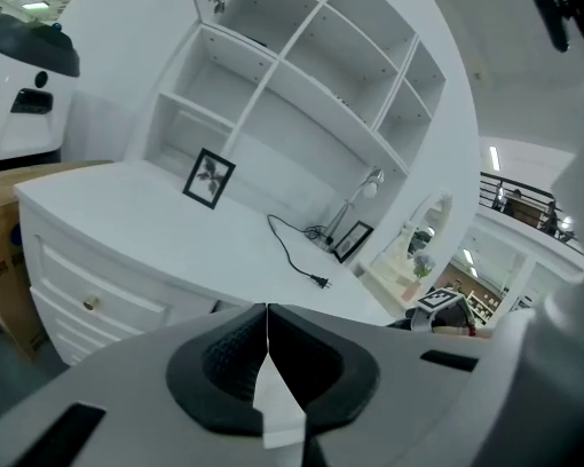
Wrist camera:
1. please estimate depth for the white tabletop at pixel (131, 216)
Give it in metres.
0.223 meters
2. Which is nearest the camera out of pixel (198, 305) and pixel (299, 158)?
pixel (198, 305)
3. Please report the distance between the lens and pixel (234, 69). Give it in metres.
0.474 meters
4. does pixel (281, 203) sit further than 0.3 meters away from the lens
True or false?
true
